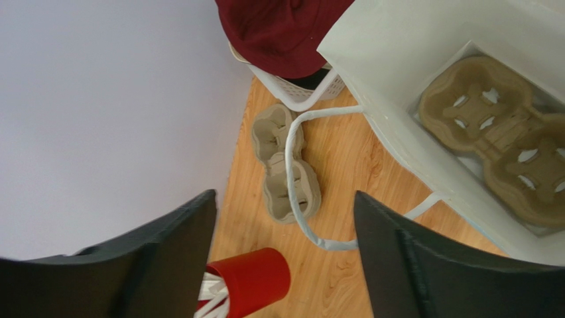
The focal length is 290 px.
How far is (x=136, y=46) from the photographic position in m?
0.462

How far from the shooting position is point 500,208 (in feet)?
1.073

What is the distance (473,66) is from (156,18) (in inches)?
18.87

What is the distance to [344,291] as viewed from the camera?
48.4 centimetres

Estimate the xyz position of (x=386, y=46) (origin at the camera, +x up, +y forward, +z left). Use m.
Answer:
(0.105, 0.259, -0.090)

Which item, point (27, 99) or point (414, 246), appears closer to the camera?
point (414, 246)

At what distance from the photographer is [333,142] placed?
0.513m

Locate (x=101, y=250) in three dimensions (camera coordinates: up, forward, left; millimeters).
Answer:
(-22, 71, 46)

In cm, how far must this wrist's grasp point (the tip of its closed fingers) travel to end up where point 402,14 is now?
18.6

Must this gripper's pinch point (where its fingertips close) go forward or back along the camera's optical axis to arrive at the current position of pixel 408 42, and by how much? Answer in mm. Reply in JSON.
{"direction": "forward", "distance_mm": 123}

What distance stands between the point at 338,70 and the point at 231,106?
450 mm

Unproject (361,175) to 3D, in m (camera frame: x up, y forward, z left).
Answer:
(-0.024, 0.476, -0.124)

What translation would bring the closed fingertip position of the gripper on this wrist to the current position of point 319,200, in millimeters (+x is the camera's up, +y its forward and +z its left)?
(-46, 326, -55)

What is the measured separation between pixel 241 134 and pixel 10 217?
41.5 centimetres

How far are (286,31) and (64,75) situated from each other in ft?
1.061

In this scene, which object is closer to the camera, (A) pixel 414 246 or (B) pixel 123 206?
(A) pixel 414 246

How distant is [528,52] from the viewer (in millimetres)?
265

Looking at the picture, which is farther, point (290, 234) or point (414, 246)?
point (290, 234)

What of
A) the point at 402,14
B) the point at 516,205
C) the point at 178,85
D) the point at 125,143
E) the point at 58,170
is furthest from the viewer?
the point at 178,85

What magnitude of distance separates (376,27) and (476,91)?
23.6cm

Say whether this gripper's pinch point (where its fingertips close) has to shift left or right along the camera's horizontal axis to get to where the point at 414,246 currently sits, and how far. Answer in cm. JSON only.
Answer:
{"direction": "right", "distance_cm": 3.6}

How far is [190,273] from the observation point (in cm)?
10.6

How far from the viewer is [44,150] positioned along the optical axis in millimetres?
414

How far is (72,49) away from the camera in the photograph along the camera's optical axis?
1.321 feet

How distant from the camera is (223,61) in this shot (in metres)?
0.588

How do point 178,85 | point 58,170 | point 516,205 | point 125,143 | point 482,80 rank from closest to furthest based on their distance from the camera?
point 516,205 → point 482,80 → point 58,170 → point 125,143 → point 178,85
